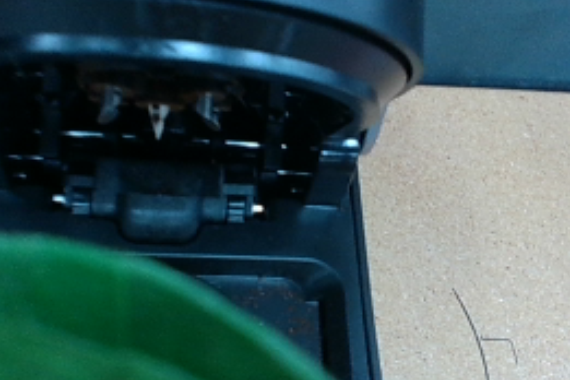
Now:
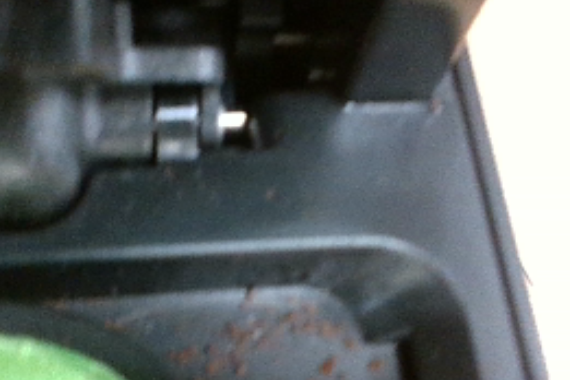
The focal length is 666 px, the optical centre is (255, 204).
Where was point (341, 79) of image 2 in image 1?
[303, 194]
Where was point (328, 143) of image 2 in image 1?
[296, 219]
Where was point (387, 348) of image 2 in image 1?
[314, 302]
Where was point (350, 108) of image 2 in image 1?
[306, 206]
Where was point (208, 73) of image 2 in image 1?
[250, 192]
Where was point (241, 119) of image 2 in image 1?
[261, 208]
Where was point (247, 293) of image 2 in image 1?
[259, 278]
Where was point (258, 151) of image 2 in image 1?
[268, 221]
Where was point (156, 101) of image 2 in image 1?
[228, 200]
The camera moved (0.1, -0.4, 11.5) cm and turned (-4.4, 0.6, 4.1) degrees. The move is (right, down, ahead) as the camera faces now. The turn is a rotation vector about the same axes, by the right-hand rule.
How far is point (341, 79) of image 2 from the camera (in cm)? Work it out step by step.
In image 1: (303, 194)
Lens distortion: small
Without the rotation = (303, 194) rotated by (4.4, -0.6, -4.1) degrees = (294, 140)
Shift in y = 140 - 79 = 61 px
Pixels from centre = 140 - 204 = -64 px
Depth = (focal length * move down - pixels from centre * move ahead) / shift = (666 * (-0.4) - (-64) * 11.5) / 61 = (-266.4 - (-736)) / 61 = 469.6 / 61 = 7.7 cm
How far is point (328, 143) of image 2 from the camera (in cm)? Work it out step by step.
In image 1: (296, 219)
Lens distortion: small
Without the rotation = (296, 219) rotated by (4.4, -0.6, -4.1) degrees = (288, 165)
Shift in x = 288 - 328 = -40 px
Pixels from centre = 288 - 255 = 33 px
Depth = (focal length * move right - pixels from centre * move ahead) / shift = (666 * 0.1 - 33 * 11.5) / (-40) = (66.6 - 379.5) / (-40) = -312.9 / (-40) = 7.8 cm
